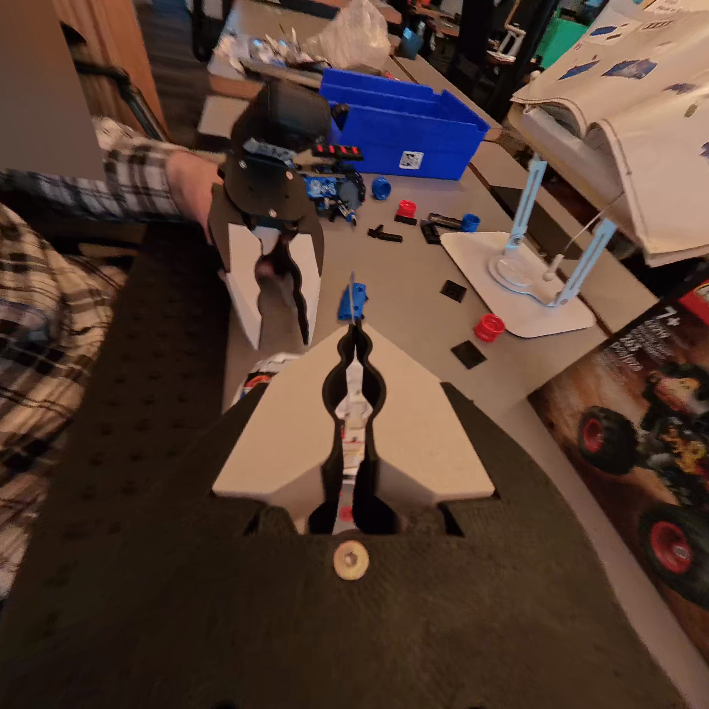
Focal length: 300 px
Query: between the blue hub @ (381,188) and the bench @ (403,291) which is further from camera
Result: the blue hub
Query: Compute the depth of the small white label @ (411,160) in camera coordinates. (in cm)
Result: 57.7cm
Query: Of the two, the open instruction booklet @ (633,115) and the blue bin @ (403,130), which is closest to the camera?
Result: the open instruction booklet
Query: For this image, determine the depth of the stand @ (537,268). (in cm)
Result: 48.1cm
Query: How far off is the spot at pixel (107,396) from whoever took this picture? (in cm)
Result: 22.6cm
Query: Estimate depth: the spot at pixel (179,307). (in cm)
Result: 28.7cm
